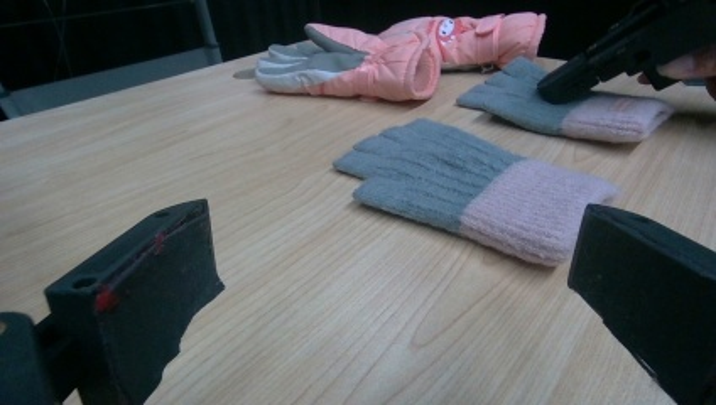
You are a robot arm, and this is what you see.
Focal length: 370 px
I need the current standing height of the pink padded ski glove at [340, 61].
It's 5.0 cm tall.
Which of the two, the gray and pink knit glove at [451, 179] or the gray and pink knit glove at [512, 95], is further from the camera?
That's the gray and pink knit glove at [512, 95].
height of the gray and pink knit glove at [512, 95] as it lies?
Its top is 2.0 cm up.
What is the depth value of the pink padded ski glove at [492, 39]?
The pink padded ski glove at [492, 39] sits about 38.2 cm away.
